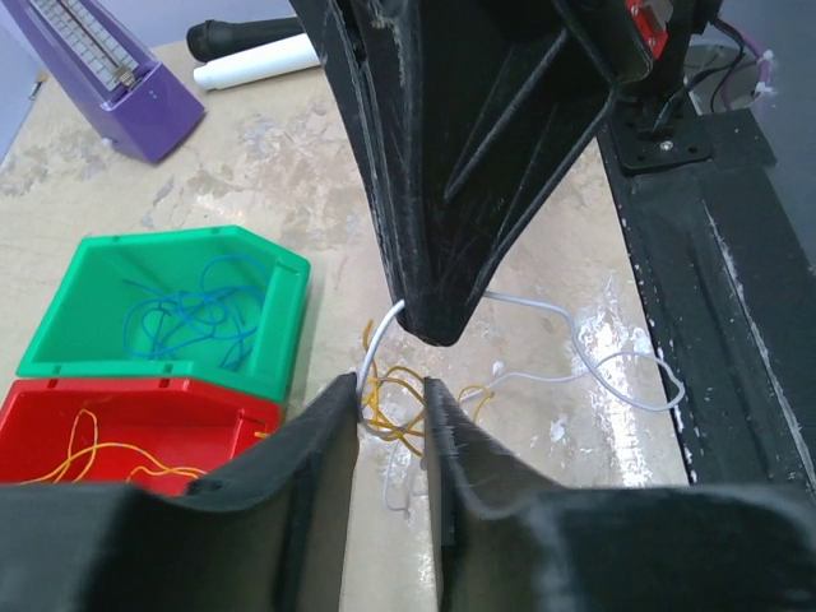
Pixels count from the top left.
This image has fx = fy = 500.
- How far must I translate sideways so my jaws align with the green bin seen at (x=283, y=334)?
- left by 89 millimeters
